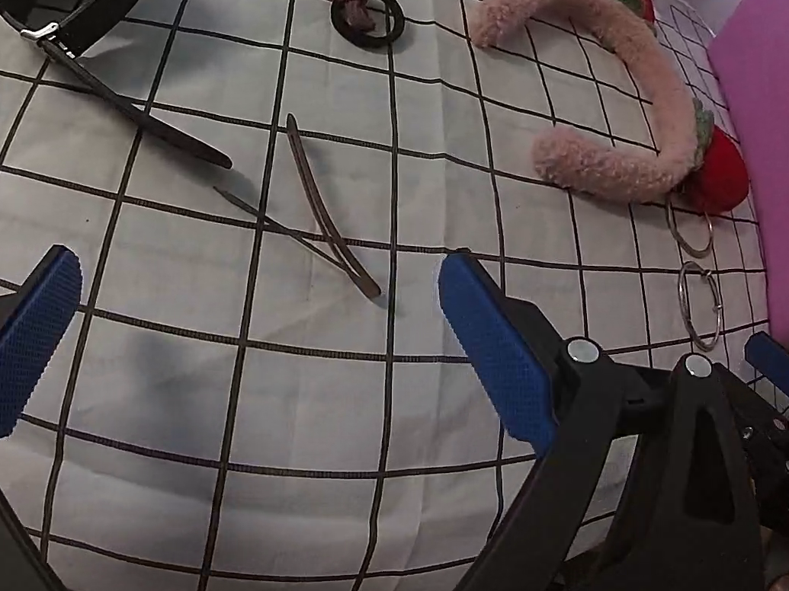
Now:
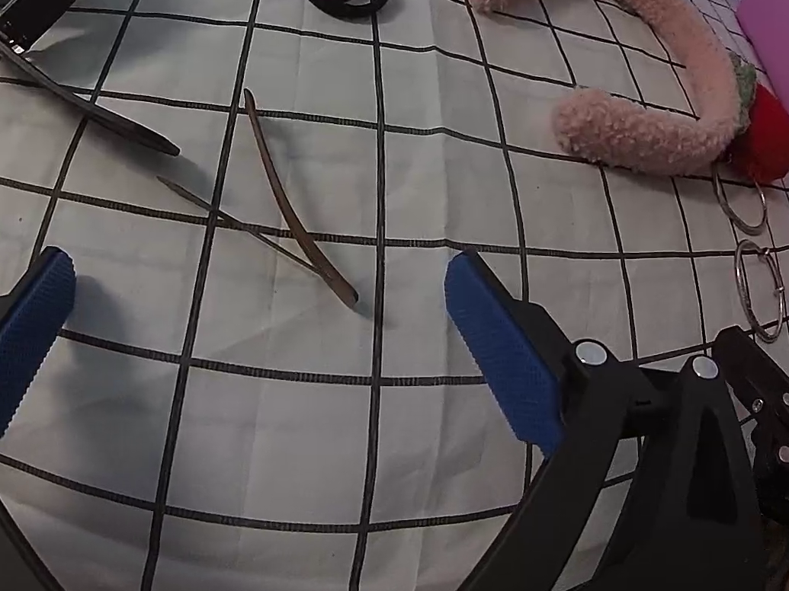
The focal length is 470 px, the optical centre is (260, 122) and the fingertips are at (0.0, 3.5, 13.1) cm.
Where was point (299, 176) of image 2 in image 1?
[329, 189]
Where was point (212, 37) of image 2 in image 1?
[252, 58]
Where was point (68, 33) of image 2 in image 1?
[118, 43]
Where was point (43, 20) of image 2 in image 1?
[98, 31]
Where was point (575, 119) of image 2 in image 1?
[552, 152]
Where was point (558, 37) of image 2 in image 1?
[543, 73]
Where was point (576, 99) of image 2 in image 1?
[555, 134]
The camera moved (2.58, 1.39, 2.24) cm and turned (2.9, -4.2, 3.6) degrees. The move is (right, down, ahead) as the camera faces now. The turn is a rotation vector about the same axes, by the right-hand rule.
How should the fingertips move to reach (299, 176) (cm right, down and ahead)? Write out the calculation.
In image 1: (329, 189)
Lens distortion: small
Without the rotation = (329, 189) rotated by (-2.9, 4.2, -3.6) degrees = (370, 209)
Shift in x = 370 - 299 = 71 px
Pixels from centre = 370 - 260 = 110 px
Depth = (focal length * move right - pixels from centre * move ahead) / shift = (470 * 2.58 - 110 * 2.24) / 71 = (1212.6 - 246.4) / 71 = 966.2 / 71 = 13.6 cm
Right of the camera = (x - centre x) * depth / focal length = (299 - 260) * 13.6 / 470 = 1.1 cm
Down from the camera = (y - centre y) * depth / focal length = (176 - 122) * 13.6 / 470 = 1.6 cm
From the fingertips = (right, down, depth) - fingertips = (1.1, 1.6, 13.6) - (0.0, 3.5, 13.1) = (1.1, -1.9, 0.5) cm
Between the fingers? maybe
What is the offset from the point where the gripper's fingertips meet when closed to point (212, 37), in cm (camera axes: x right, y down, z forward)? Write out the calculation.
In image 1: (252, 58)
Lens distortion: small
Without the rotation = (252, 58) rotated by (-2.9, 4.2, -3.6) degrees = (283, 82)
Shift in x = 283 - 212 = 71 px
Pixels from centre = 283 - 260 = 23 px
Depth = (focal length * move right - pixels from centre * move ahead) / shift = (470 * 2.58 - 23 * 2.24) / 71 = (1212.6 - 51.52) / 71 = 1161.08 / 71 = 16.4 cm
Right of the camera = (x - centre x) * depth / focal length = (212 - 260) * 16.4 / 470 = -1.7 cm
Down from the camera = (y - centre y) * depth / focal length = (37 - 122) * 16.4 / 470 = -3.0 cm
From the fingertips = (right, down, depth) - fingertips = (-1.7, -3.0, 16.4) - (0.0, 3.5, 13.1) = (-1.7, -6.5, 3.3) cm
Between the fingers? no
